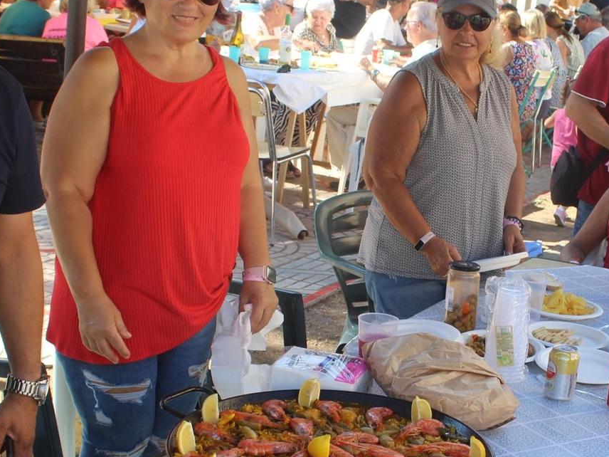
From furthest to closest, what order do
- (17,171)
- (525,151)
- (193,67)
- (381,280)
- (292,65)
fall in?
1. (525,151)
2. (292,65)
3. (381,280)
4. (193,67)
5. (17,171)

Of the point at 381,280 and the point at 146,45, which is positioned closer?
the point at 146,45

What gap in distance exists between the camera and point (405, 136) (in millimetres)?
3353

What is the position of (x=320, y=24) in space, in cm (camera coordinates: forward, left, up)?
(1000, -18, 206)

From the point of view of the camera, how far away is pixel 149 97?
8.76 feet

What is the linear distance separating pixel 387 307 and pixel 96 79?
1458 millimetres

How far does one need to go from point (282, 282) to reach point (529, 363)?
12.3ft

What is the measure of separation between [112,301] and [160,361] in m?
0.24

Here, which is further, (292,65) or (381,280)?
(292,65)

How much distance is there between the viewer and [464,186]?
3412 mm

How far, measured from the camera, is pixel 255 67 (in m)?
8.24

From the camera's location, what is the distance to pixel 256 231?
3.08 metres

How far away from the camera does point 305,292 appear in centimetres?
632

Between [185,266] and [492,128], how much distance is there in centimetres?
133

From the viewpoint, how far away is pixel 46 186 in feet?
8.96

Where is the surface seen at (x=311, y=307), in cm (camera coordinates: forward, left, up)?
(618, -5, -50)

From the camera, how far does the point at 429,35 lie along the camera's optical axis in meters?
8.77

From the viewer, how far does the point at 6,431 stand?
2509 mm

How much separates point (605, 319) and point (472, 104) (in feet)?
3.03

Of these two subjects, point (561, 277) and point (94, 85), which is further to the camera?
point (561, 277)

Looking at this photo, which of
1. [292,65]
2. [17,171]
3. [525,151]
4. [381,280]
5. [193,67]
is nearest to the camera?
[17,171]

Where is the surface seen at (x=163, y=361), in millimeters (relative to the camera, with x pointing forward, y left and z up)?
(2843, 404, -388)

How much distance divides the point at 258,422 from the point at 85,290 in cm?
66
